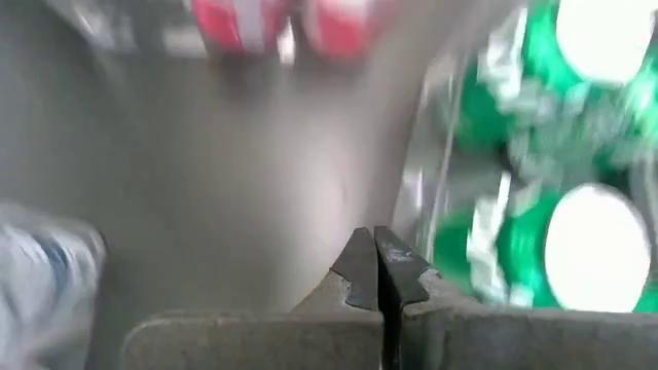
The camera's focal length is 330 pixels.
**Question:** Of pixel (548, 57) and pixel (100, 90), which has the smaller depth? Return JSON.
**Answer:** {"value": "pixel (548, 57)"}

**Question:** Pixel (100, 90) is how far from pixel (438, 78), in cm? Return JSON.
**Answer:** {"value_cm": 25.9}

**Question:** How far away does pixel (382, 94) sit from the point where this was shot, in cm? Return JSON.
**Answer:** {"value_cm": 27.2}

